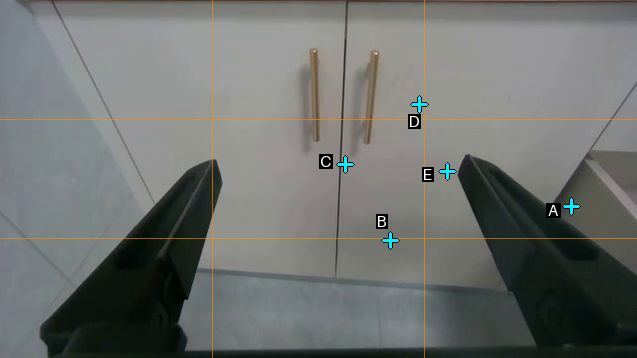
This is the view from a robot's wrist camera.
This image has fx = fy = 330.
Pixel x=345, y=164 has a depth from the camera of 536 mm.
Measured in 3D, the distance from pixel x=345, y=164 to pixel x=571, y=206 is 387 mm.
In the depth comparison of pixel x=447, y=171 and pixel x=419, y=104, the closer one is pixel x=419, y=104.
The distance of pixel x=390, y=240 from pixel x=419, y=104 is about 316 mm.
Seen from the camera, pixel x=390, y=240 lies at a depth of 667 mm.
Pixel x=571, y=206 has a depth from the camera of 533 mm.
